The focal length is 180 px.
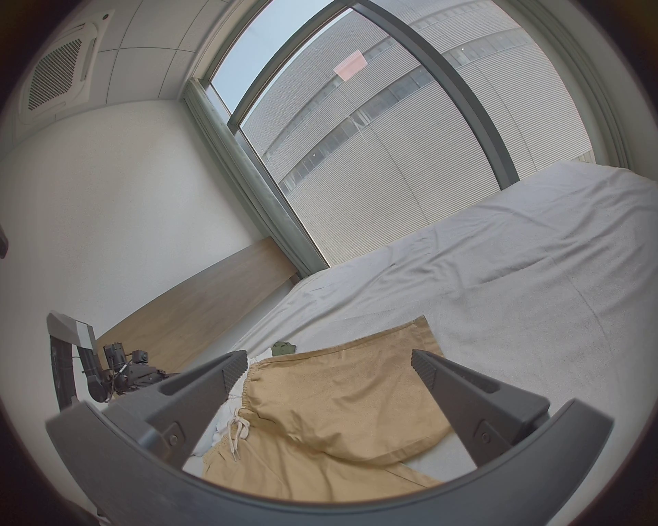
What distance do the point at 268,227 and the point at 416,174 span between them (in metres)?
1.16

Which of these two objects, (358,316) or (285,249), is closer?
(358,316)

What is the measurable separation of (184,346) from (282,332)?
1.999 ft

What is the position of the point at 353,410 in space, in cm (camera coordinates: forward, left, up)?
(22.6, -3.9, -22.9)

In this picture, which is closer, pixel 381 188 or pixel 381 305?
pixel 381 305

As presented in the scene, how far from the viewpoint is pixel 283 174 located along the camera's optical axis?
1.39 m

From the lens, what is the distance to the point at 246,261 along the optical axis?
4.105 ft

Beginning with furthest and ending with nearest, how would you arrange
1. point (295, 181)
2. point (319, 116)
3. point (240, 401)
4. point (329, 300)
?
point (295, 181)
point (319, 116)
point (329, 300)
point (240, 401)

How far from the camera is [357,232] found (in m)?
1.31

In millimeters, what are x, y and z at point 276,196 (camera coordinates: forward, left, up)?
(1416, 433, 561)

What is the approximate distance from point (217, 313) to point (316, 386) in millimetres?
912

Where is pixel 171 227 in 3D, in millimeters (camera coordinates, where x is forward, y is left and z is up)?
(964, 1078, 248)

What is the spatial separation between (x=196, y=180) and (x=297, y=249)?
1.06 metres

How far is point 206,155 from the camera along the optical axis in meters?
1.32

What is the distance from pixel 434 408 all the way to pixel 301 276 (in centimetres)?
143.2

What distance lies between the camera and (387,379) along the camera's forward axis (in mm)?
256

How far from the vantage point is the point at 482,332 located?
22.1 cm

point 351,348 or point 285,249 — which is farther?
point 285,249

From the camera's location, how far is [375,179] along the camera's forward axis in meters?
1.08

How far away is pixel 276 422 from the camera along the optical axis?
24.3 centimetres

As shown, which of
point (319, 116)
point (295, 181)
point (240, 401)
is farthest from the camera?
point (295, 181)

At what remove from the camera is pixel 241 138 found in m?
1.35

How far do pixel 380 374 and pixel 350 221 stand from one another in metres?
1.15
